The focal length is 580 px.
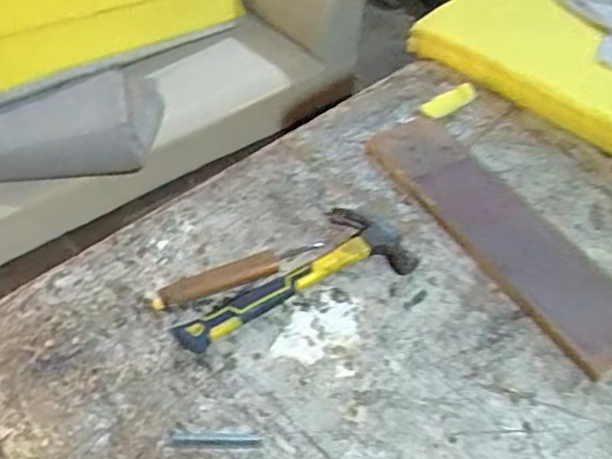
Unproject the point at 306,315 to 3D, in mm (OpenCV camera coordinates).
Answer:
(1, 95, 638)

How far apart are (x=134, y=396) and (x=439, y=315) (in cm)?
33.5

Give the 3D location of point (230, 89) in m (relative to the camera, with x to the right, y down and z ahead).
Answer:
(-0.252, -0.470, 1.930)

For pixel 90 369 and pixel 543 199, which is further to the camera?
pixel 543 199

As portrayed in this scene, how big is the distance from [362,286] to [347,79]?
4.710 ft

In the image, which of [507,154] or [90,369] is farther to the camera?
[507,154]

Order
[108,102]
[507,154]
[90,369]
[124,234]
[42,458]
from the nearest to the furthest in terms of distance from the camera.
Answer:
1. [42,458]
2. [90,369]
3. [124,234]
4. [507,154]
5. [108,102]

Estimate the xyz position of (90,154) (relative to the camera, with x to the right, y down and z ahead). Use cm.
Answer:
(-58.0, -20.1, 155.2)

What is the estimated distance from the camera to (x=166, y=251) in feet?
2.25

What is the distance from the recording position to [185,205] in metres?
0.73

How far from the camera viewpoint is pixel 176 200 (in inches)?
29.21

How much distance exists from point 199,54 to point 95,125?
1.722ft

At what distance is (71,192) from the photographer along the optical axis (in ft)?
5.07

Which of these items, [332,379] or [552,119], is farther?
[552,119]

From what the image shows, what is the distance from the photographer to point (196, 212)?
72.7 centimetres

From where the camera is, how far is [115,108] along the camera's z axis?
1.53 metres

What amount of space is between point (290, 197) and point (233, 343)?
228 millimetres

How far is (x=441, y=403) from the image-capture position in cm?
57.9

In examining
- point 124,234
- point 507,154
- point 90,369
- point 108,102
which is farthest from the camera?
point 108,102

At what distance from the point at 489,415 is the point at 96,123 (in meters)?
1.31

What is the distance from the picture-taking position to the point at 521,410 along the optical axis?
57.7 cm

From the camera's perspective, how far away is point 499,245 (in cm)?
70.5

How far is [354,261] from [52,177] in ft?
3.75
